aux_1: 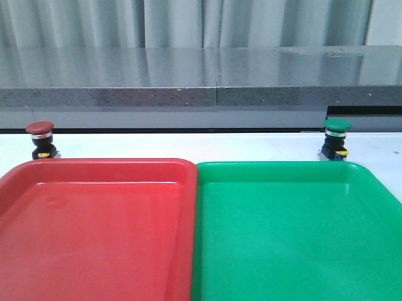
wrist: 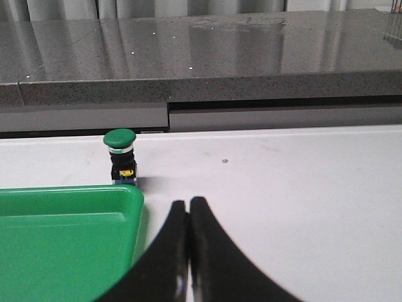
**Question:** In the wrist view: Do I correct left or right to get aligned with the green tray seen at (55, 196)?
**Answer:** Left.

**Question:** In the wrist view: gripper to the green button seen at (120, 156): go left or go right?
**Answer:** Left.

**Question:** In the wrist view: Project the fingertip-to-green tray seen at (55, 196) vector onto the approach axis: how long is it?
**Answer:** ~23.5 cm.

